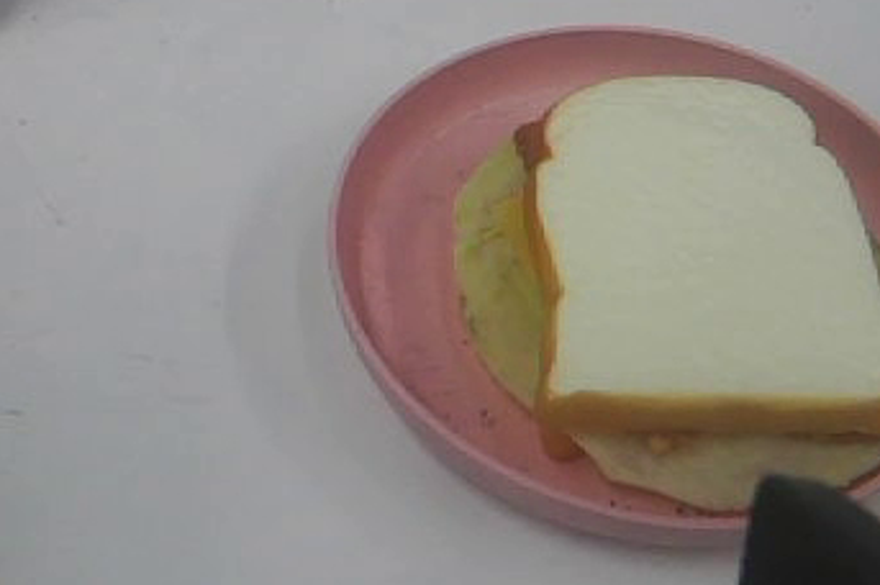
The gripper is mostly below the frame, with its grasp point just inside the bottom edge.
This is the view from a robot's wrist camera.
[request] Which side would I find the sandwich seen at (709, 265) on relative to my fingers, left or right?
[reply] right
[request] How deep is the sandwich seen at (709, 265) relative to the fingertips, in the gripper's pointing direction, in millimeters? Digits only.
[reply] 249
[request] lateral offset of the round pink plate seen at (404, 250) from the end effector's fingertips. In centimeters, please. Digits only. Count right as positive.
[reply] 2.1
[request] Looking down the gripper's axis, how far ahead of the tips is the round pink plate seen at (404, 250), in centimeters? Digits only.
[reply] 30.6
